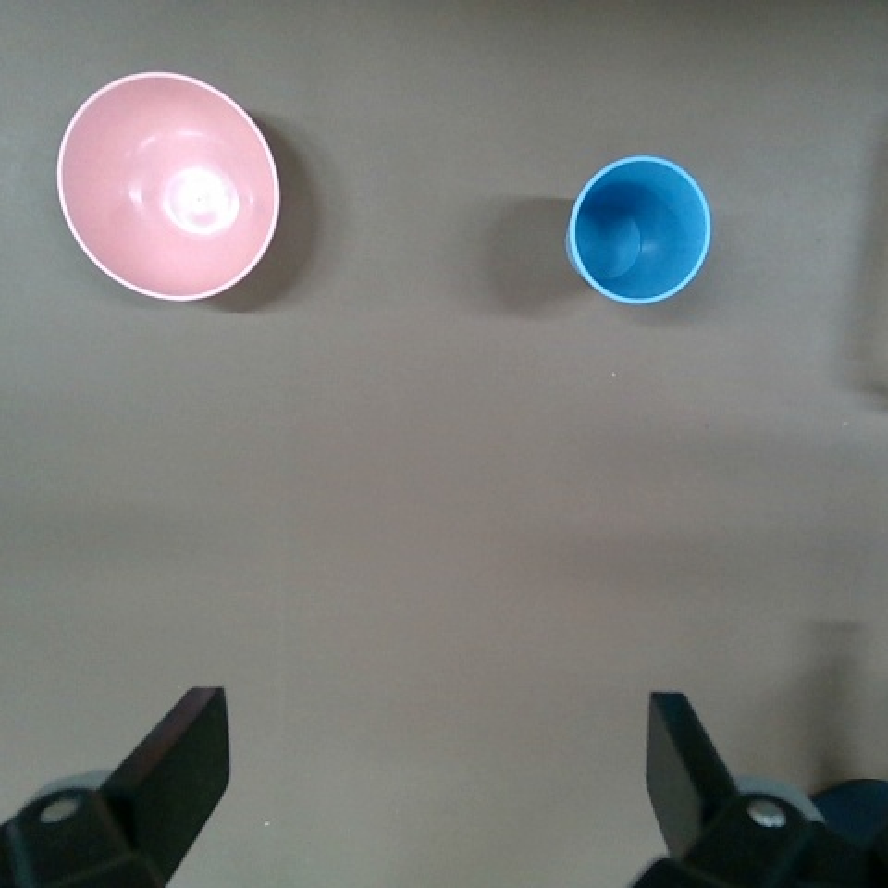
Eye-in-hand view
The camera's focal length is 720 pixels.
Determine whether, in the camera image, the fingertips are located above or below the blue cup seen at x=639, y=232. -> Below.
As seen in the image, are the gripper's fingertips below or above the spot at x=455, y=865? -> Above.
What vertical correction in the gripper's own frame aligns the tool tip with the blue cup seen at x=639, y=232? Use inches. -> Up 6.8 in.
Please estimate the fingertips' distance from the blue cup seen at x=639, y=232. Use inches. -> About 16.7 in.
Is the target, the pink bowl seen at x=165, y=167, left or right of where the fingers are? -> Left.
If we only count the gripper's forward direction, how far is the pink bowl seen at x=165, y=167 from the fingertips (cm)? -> About 34.1 cm.
